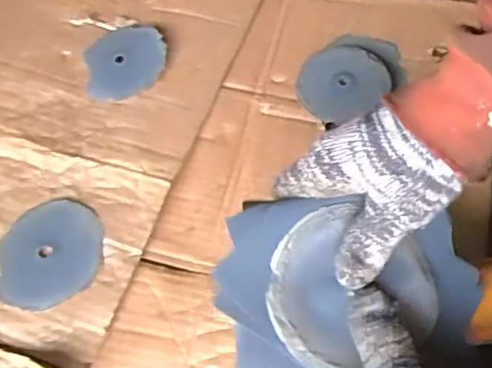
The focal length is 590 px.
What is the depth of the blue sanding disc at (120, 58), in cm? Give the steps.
Endpoints: (84, 62), (166, 62)
True size ~ 8.1 cm
Size in the image = 166 - 84 = 82 px
Depth = focal length * true size / size in the image = 590 * 8.1 / 82 = 58.3 cm
